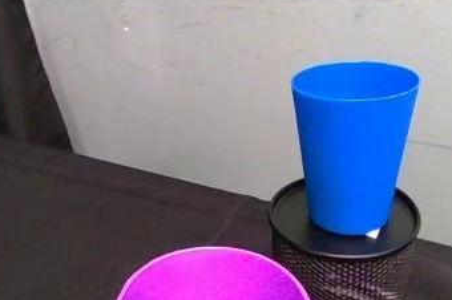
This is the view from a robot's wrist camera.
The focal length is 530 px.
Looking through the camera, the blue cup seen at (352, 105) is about 24.4 cm away.
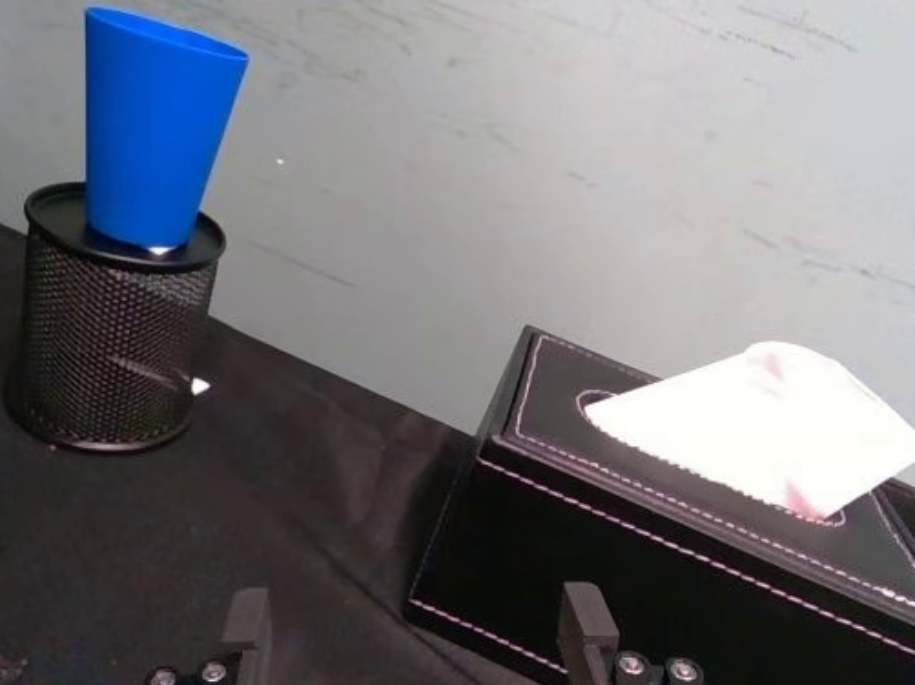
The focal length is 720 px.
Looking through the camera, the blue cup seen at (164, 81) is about 26.1 cm away.
